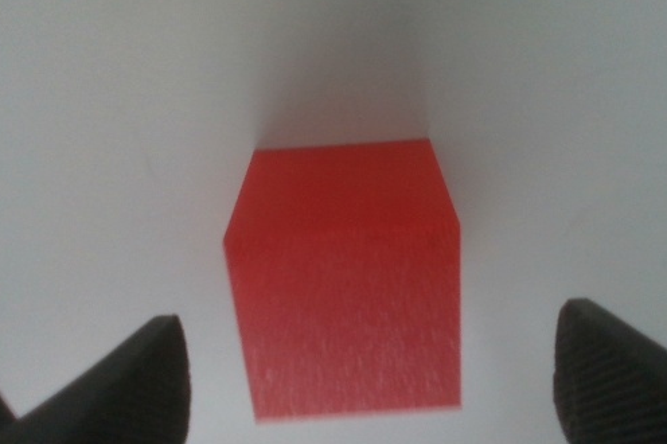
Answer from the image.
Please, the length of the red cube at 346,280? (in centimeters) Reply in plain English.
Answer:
Taking its longest dimension, the red cube at 346,280 measures about 6.8 centimetres.
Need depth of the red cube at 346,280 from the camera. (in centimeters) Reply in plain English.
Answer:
The red cube at 346,280 is at a depth of 12.3 centimetres.
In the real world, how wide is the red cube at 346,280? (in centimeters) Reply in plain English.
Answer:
In reality, the red cube at 346,280 is 4.6 centimetres wide.
